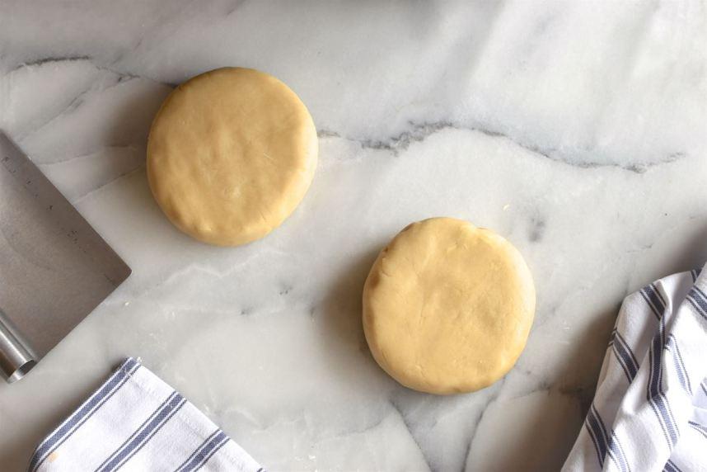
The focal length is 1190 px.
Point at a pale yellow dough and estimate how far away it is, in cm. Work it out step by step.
Location: (231, 155)
Opposite edges: (190, 234), (271, 76)
Size in pixels = √((271 − 190)² + (234 − 76)²) = 178 px
Real size ≈ 11.5 cm
Distance from the camera = focal length × real size ÷ size in pixels = 1190 × 11.5 ÷ 178 = 76.9 cm
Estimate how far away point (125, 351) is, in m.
0.789
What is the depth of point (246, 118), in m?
0.775
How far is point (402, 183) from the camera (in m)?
0.798
